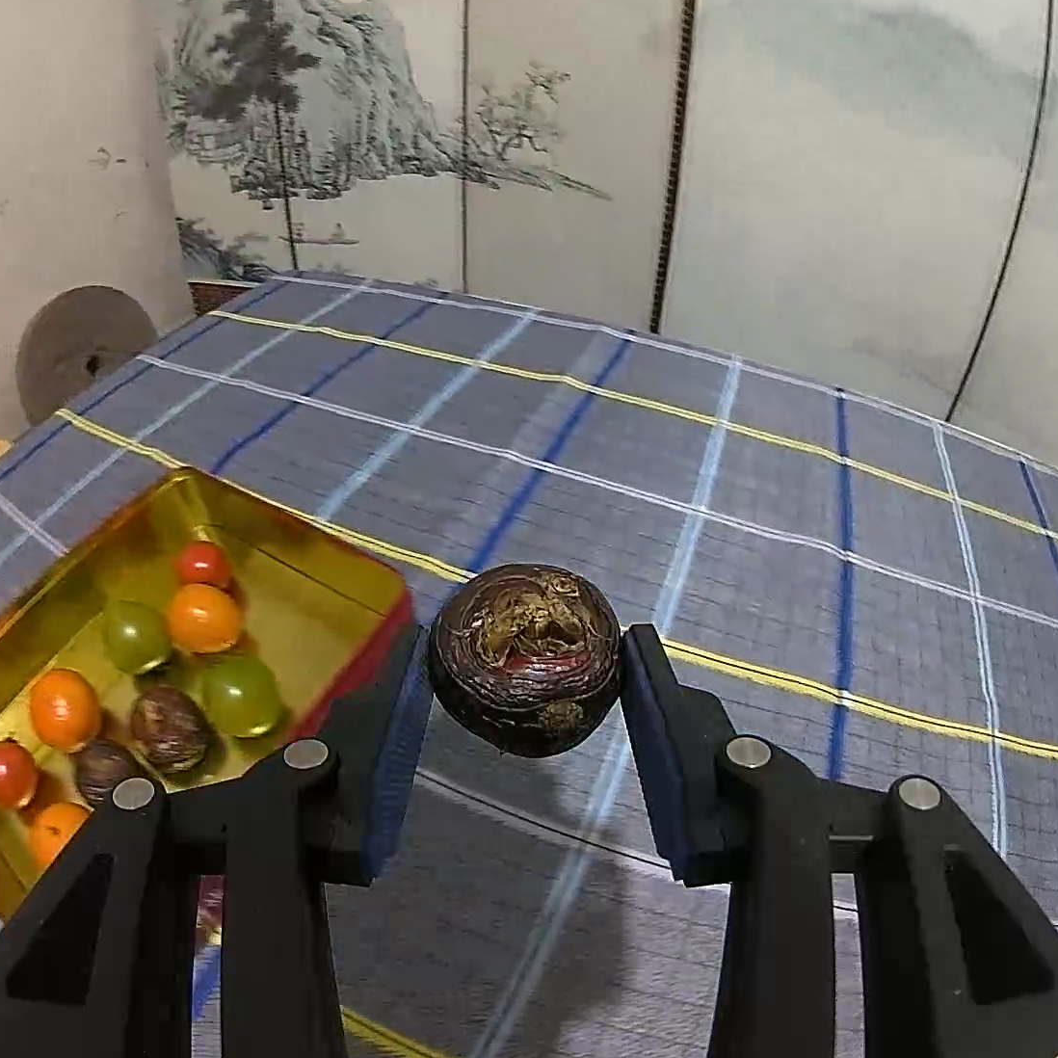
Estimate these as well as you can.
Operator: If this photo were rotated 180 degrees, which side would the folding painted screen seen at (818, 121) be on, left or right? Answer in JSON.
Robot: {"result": "left"}
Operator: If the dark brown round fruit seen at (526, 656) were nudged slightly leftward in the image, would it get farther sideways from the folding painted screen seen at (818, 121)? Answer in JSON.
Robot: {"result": "yes"}
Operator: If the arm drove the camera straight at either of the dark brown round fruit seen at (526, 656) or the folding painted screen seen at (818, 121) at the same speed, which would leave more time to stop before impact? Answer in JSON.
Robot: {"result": "the folding painted screen"}
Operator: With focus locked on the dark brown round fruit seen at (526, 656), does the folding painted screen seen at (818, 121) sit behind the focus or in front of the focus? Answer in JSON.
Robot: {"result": "behind the focus"}
